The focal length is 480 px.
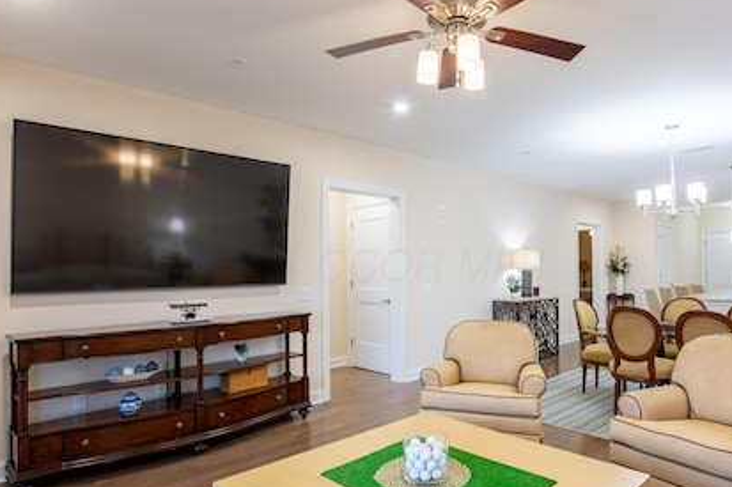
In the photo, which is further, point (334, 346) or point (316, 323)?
point (334, 346)

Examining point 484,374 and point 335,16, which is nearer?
point 335,16

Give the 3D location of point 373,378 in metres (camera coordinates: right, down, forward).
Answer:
(0.12, 1.67, 5.91)

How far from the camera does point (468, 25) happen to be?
2.25 metres

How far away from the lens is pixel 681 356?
273 centimetres

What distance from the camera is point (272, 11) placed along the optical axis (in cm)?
275

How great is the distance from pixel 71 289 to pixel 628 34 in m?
3.96

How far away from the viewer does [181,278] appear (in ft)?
13.3

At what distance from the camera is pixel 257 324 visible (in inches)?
162

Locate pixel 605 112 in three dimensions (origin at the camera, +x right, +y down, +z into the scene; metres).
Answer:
(2.12, -1.16, 4.07)

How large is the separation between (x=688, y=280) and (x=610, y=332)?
28.7ft

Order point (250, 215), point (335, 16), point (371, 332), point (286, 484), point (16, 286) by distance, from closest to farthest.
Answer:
point (286, 484) → point (335, 16) → point (16, 286) → point (250, 215) → point (371, 332)

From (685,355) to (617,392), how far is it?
4.84ft

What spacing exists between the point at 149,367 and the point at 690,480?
353 centimetres

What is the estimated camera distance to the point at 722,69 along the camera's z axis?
10.2 ft

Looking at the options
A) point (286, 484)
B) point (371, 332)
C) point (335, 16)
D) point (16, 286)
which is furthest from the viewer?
point (371, 332)

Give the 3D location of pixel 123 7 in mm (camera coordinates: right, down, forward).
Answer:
(-1255, -1239, 2817)

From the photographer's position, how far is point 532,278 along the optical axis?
733cm

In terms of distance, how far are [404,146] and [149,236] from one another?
9.23ft

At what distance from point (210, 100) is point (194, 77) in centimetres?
49

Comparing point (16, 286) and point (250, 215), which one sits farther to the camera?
point (250, 215)

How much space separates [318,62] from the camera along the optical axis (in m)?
3.36

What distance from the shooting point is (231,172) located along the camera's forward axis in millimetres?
4312
